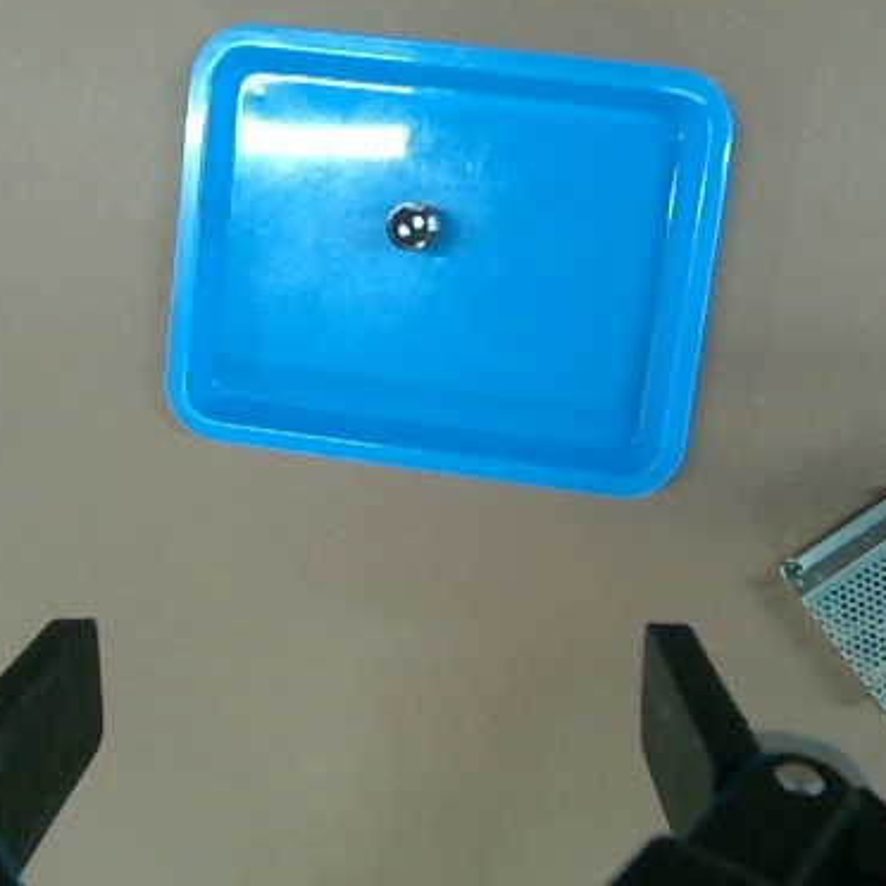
How far is the blue tray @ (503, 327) from me, looking through this camera in centimetres?
60.4
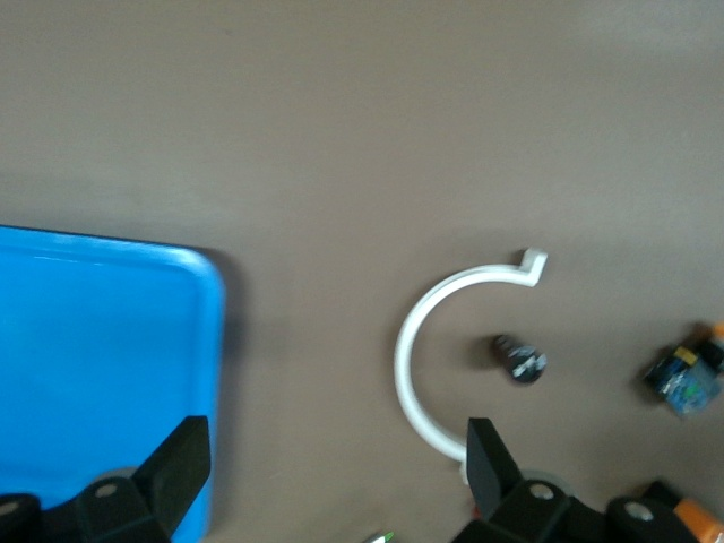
How far is the blue tray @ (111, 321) from me, looking through this camera in centimetres?
37.5
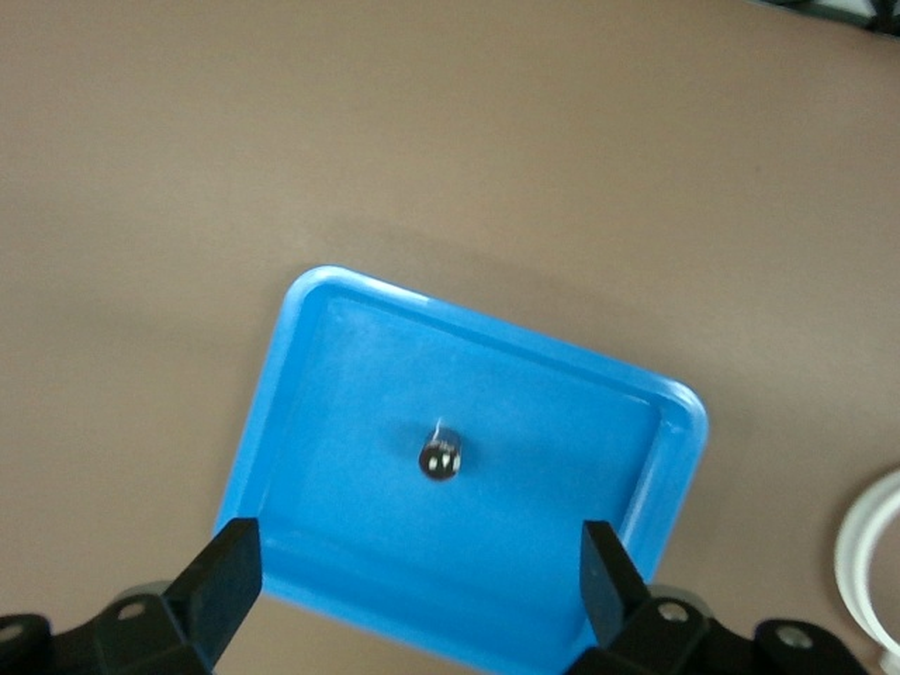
How far is the blue tray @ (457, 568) from me, looking through this camera in centimetres?
44.9
